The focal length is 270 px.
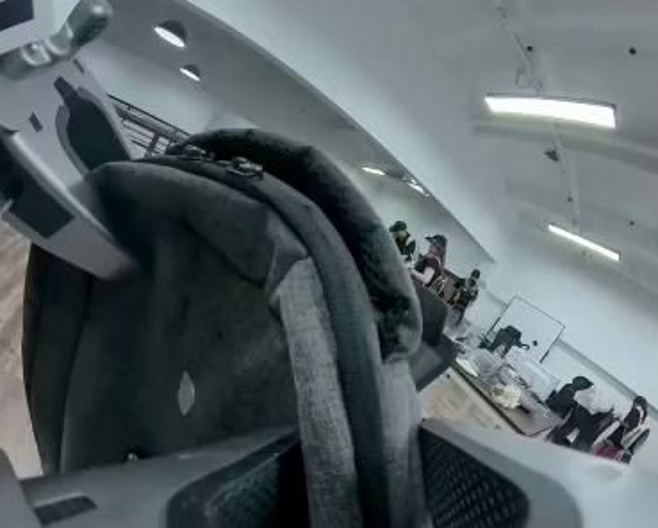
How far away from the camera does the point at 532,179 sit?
4.033 meters

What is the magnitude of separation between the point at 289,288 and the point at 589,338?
6119 millimetres

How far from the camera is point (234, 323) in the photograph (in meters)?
0.125

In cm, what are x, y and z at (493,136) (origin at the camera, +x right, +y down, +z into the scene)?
(265.7, -222.1, 385.1)

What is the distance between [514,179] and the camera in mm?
4448

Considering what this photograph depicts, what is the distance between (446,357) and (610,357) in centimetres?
515.3

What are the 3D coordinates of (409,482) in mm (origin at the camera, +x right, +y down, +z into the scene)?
(25, 74, 71)

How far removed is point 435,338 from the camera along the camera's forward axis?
1.032m

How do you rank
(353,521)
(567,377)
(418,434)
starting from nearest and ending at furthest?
(353,521) → (418,434) → (567,377)

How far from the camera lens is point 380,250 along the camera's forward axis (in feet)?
0.325

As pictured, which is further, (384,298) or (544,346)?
(544,346)

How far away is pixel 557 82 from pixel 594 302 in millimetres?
4189

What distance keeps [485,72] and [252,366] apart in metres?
4.194

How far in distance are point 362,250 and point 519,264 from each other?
6652 mm

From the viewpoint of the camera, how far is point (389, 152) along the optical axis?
12.301 feet

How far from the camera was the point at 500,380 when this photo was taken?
142.0cm

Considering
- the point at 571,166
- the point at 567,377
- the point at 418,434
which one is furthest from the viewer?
the point at 567,377

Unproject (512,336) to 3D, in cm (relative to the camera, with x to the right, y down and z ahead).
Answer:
(387.9, 148.2, 476.9)

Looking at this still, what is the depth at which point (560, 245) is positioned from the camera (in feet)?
14.805

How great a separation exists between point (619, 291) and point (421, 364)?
18.031 feet

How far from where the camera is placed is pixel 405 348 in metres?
0.091

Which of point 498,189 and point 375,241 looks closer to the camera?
point 375,241

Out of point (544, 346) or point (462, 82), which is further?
point (544, 346)
